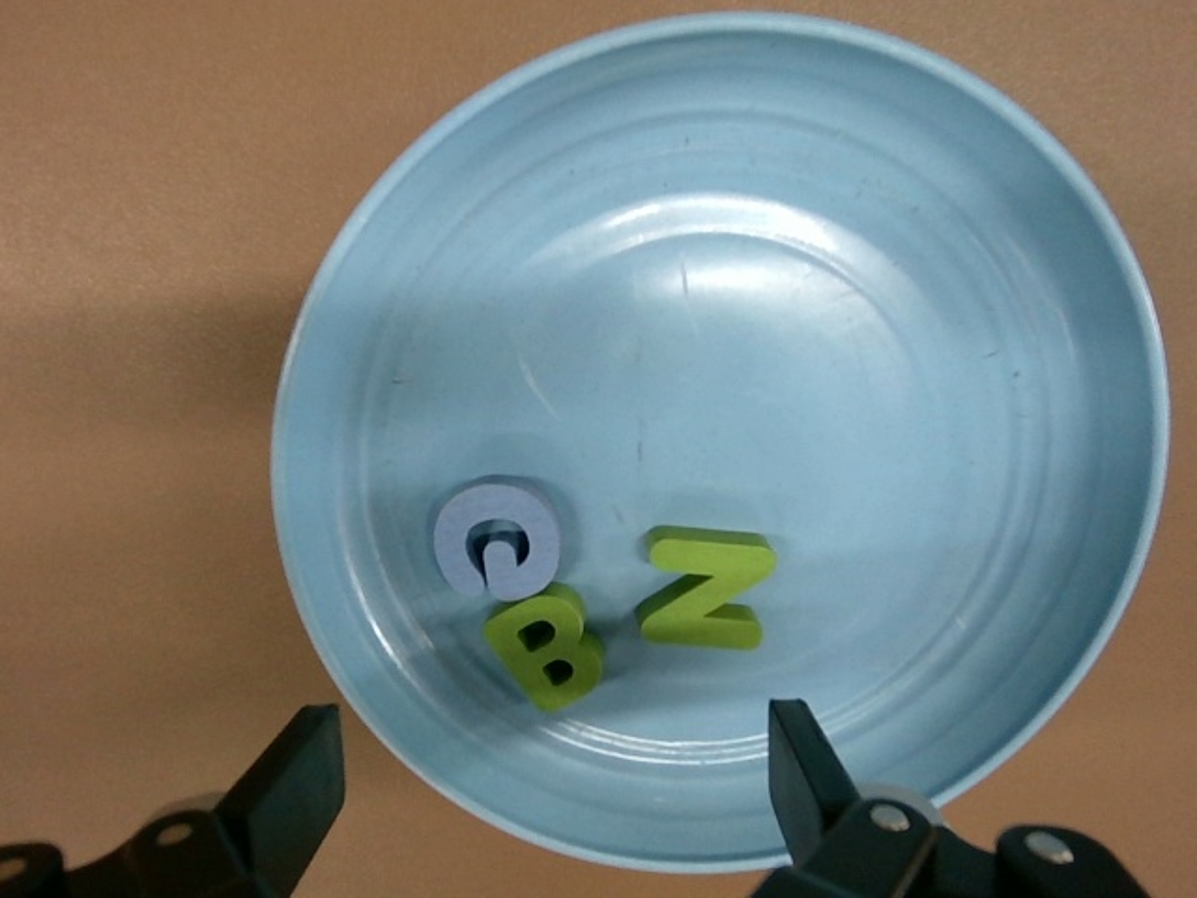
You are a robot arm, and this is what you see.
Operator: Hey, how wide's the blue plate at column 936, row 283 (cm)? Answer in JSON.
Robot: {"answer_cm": 19}
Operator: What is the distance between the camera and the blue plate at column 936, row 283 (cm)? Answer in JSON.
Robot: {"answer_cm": 17}
